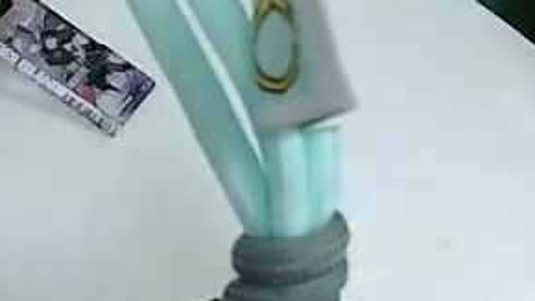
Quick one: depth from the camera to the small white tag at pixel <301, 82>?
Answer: 11.7 centimetres
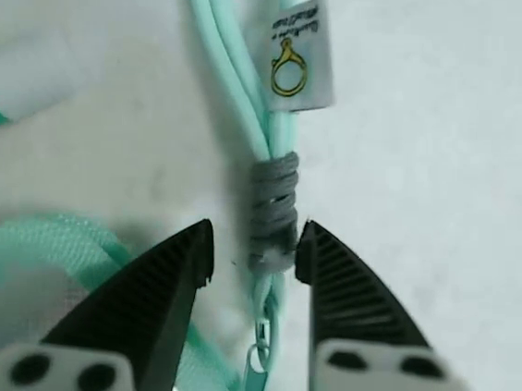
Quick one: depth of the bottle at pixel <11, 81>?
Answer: 13.7 centimetres
